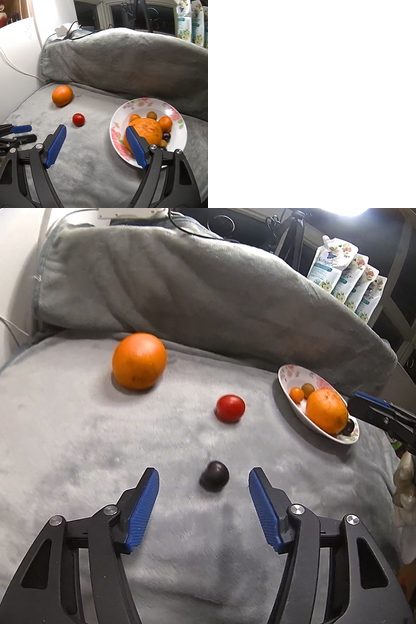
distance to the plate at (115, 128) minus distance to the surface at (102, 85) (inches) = -4.6
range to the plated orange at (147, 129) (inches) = 5.8
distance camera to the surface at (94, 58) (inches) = 10.0
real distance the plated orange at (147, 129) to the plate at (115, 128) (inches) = 2.8
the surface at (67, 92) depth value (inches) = 11.7
